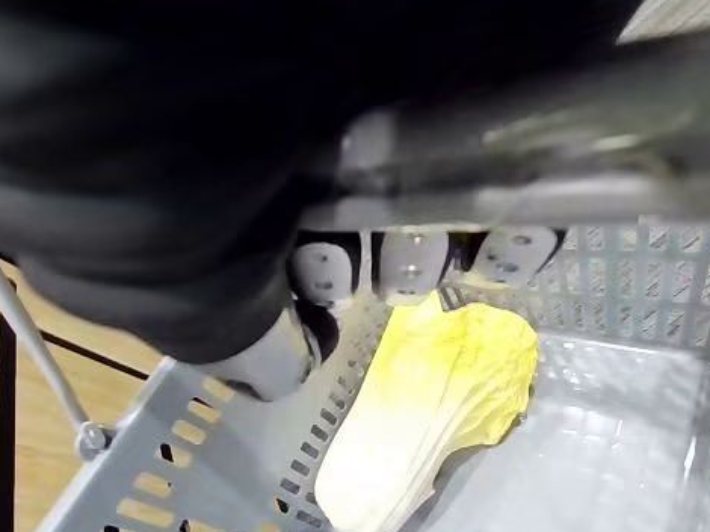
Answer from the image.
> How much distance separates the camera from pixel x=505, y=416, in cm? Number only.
28.0
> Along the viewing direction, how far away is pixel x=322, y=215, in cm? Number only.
7.0
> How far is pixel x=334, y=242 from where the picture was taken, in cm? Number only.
8.4
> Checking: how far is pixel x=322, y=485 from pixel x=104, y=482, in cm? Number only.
12.2
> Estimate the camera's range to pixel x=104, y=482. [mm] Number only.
159
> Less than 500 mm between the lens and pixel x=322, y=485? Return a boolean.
true
